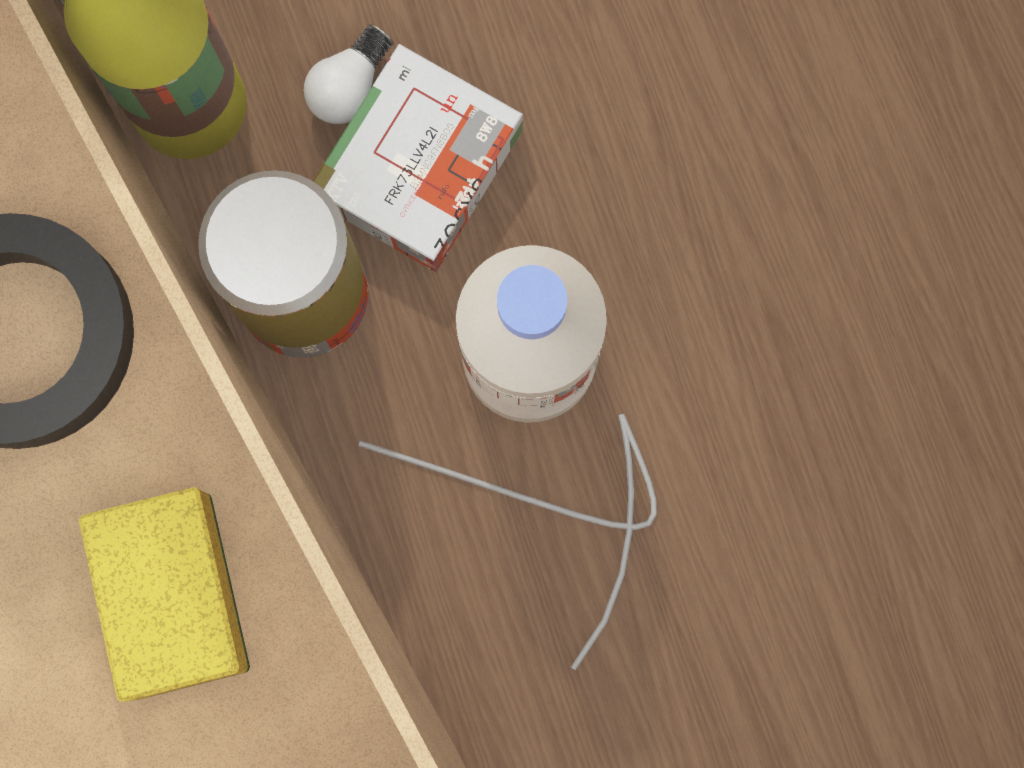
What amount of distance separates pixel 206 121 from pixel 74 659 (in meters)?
0.273

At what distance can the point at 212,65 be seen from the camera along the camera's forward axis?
821 mm

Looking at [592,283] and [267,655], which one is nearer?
[592,283]

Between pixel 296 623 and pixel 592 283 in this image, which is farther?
pixel 296 623

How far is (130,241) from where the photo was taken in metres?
0.899

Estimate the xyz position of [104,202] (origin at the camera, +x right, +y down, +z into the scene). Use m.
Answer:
(-0.209, -0.093, 0.902)

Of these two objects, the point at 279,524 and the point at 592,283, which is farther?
the point at 279,524

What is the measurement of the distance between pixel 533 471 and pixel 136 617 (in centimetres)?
20.7

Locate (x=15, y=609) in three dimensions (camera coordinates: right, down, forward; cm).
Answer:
(-24.6, 11.2, 87.1)

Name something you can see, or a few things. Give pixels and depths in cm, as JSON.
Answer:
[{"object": "sponge", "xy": [163, 594], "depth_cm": 83.5}]

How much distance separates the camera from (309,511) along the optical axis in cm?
75.9

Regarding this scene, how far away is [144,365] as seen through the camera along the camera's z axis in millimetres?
889

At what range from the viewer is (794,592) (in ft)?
2.868

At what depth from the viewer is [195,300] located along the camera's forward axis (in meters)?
0.768

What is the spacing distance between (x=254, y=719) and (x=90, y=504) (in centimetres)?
13.5

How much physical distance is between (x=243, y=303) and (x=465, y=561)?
18.7 centimetres

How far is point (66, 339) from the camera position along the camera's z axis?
89.1cm

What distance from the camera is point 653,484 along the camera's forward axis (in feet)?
2.895
